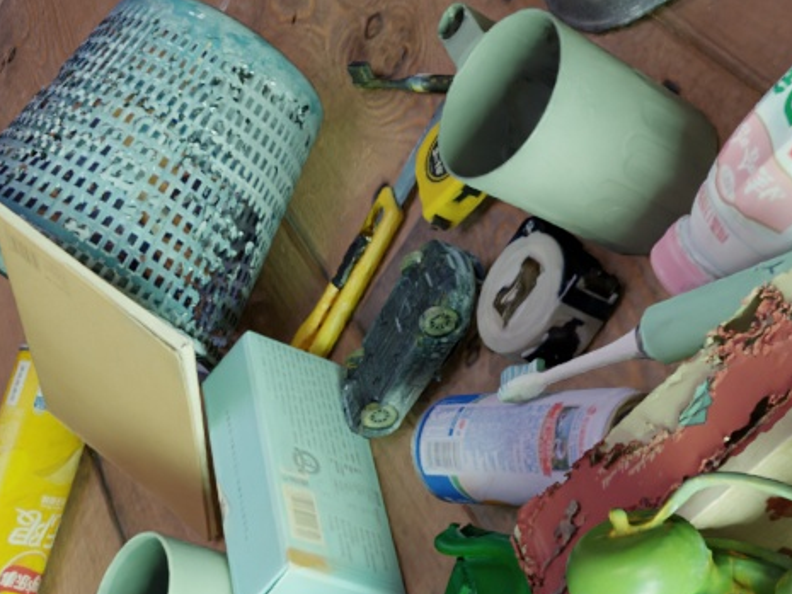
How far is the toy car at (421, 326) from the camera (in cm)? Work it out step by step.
Opposite edges: (463, 250), (356, 433)
Physical span ≈ 11.4 cm
Span in pixels = sqrt((463 - 356)^2 + (433 - 250)^2) = 212 px
Focal length ≈ 1560 px
Depth = focal length * physical span / span in pixels = 1560 * 11.4 / 212 = 83.9 cm
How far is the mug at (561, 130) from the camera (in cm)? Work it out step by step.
Opposite edges: (439, 29), (711, 165)
Physical span ≈ 14.3 cm
Span in pixels = sqrt((711 - 439)^2 + (165 - 29)^2) = 304 px
Depth = focal length * physical span / span in pixels = 1560 * 14.3 / 304 = 73.4 cm
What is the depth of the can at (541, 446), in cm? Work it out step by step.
Opposite edges: (419, 421), (627, 410)
Physical span ≈ 9.4 cm
Span in pixels = sqrt((627 - 419)^2 + (421 - 410)^2) = 208 px
Depth = focal length * physical span / span in pixels = 1560 * 9.4 / 208 = 70.5 cm
